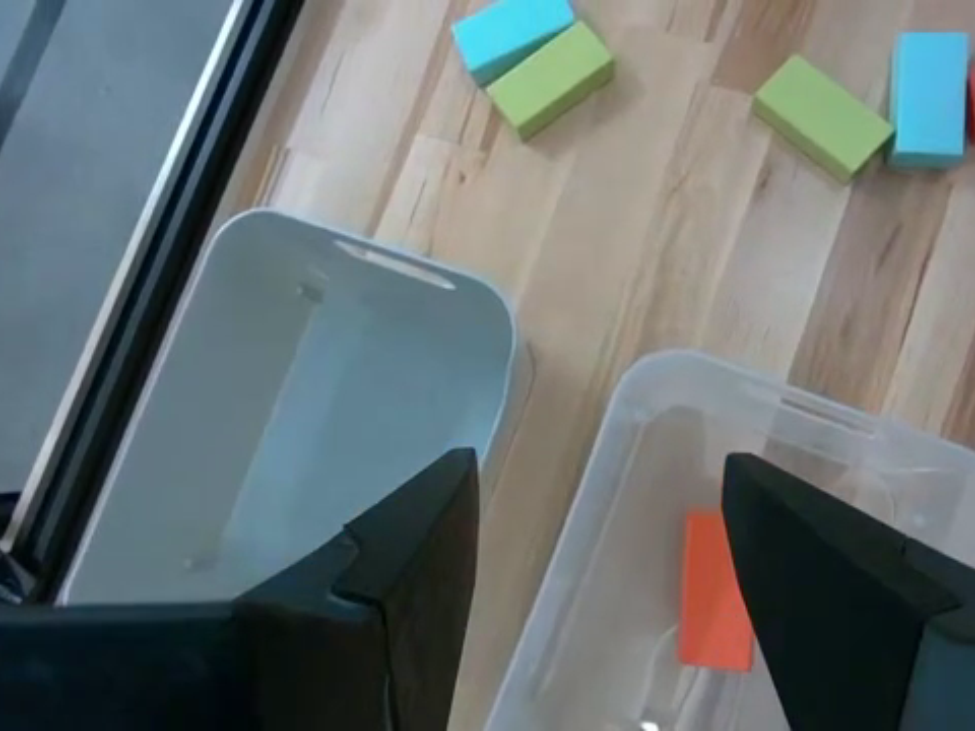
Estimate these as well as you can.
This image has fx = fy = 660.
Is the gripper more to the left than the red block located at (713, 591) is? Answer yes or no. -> yes
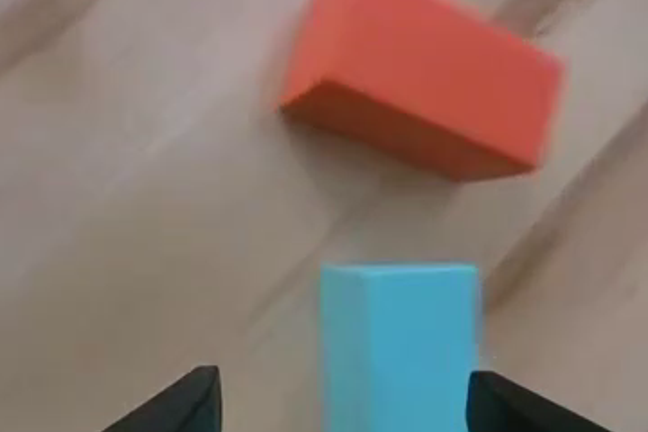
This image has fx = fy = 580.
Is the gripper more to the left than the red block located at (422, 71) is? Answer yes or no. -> yes
